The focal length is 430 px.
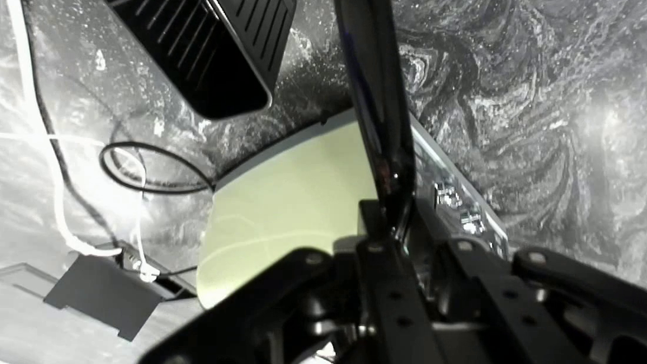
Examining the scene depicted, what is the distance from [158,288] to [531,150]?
671mm

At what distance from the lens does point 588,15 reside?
332 mm

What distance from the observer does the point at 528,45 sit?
35.6 cm

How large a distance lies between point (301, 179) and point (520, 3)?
0.746ft

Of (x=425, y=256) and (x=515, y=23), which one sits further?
(x=515, y=23)

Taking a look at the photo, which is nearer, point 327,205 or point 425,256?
point 425,256

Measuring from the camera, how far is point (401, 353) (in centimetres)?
7.8

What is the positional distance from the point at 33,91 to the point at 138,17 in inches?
10.66

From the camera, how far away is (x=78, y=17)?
367mm

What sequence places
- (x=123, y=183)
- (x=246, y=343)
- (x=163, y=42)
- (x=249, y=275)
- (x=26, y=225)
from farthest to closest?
(x=26, y=225) > (x=123, y=183) > (x=249, y=275) > (x=163, y=42) > (x=246, y=343)

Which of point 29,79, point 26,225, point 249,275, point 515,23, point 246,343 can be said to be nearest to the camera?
point 246,343

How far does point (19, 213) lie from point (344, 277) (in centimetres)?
69.1

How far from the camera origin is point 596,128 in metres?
0.422

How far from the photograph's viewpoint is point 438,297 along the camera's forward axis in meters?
0.132

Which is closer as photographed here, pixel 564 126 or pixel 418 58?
pixel 418 58

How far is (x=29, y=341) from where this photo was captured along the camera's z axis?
1185mm

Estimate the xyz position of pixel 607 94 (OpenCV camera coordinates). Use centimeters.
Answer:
(25.1, -7.7, 38.8)

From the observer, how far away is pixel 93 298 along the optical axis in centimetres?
74.1

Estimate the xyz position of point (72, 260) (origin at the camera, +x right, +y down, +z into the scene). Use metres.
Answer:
(-0.438, 0.137, 0.748)

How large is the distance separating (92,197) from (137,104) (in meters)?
0.215

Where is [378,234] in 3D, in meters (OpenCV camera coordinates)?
(0.017, 0.017, 0.137)

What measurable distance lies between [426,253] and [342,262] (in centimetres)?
3.1

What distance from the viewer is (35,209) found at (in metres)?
0.624
